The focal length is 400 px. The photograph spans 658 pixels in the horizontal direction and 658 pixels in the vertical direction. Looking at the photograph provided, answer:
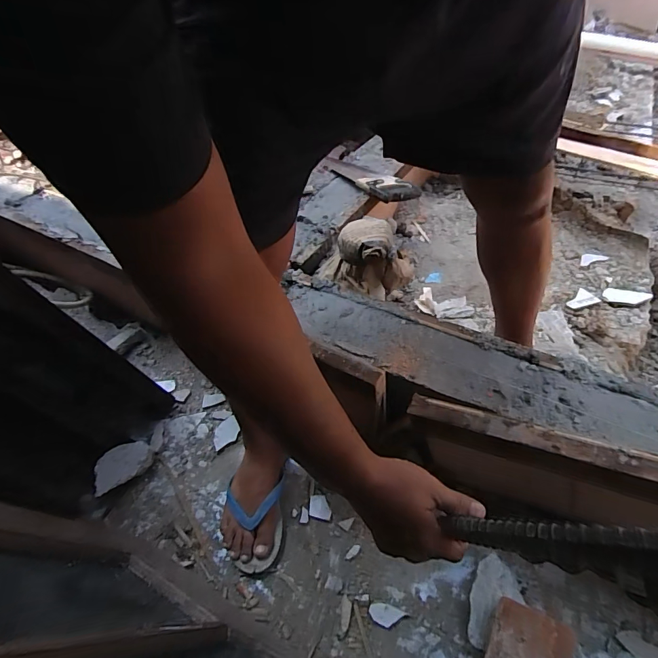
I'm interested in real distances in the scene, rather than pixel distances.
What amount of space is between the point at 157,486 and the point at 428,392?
0.543 metres

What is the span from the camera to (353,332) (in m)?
0.753

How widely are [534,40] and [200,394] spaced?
2.772 feet

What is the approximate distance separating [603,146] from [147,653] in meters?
1.571

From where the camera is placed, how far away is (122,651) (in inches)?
12.95

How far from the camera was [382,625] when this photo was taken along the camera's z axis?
1.938 ft

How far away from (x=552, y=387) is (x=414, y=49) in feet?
1.671

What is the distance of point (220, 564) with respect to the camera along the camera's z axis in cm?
66.7

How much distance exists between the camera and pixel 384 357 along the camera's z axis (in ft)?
2.317

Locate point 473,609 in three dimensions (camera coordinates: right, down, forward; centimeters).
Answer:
(20.2, 39.4, 56.5)

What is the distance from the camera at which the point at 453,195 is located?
1430 mm

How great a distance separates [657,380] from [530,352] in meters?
0.675

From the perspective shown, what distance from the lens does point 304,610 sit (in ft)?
2.012

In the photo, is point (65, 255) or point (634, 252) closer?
point (634, 252)

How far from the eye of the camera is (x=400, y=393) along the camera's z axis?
2.143ft

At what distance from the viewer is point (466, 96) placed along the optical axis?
44.7 centimetres

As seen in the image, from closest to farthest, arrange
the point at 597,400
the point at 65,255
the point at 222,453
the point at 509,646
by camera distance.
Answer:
1. the point at 509,646
2. the point at 597,400
3. the point at 222,453
4. the point at 65,255

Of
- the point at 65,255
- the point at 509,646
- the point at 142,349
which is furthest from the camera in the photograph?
the point at 65,255

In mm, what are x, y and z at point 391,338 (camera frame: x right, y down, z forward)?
(115, 17, 736)

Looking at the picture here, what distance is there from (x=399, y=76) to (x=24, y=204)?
1.270 m

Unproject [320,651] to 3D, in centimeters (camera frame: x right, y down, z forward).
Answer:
(-1.2, 46.3, 57.8)

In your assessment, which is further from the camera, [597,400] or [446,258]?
[446,258]

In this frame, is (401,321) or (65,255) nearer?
(401,321)
